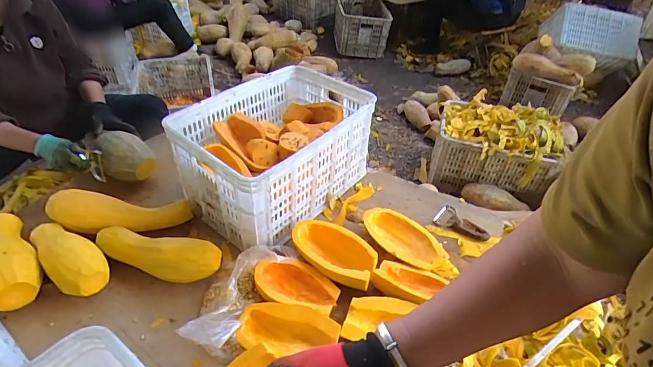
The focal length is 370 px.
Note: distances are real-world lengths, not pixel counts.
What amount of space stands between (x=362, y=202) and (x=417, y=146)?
1061 millimetres

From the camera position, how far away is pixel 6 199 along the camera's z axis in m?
1.317

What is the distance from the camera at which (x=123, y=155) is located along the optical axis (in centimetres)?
118.4

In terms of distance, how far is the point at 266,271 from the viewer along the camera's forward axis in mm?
979

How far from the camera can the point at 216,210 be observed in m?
1.098

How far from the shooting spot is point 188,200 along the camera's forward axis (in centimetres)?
119.4

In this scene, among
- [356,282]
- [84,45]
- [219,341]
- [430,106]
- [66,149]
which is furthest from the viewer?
[430,106]

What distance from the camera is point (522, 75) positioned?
2.076m

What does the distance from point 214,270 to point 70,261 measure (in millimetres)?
338

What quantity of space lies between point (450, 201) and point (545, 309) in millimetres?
891

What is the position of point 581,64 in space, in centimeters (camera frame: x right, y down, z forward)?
(143.5, -67.2, 202.5)

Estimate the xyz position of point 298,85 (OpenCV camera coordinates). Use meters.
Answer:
(-0.099, -0.356, 1.345)

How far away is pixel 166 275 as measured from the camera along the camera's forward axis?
3.137 feet

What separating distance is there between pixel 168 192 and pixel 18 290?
495 mm

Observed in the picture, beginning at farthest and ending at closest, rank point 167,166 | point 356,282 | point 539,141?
point 539,141 → point 167,166 → point 356,282

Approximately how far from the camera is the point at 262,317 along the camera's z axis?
881 millimetres

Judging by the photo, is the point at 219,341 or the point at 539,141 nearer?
the point at 219,341

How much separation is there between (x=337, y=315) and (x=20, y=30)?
1.221m

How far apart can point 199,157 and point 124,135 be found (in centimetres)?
47.6

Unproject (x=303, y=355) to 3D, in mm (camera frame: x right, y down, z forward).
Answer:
(-24, 187, 404)

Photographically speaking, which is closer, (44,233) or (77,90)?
(44,233)

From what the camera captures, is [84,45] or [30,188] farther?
[84,45]

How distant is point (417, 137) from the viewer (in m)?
2.237
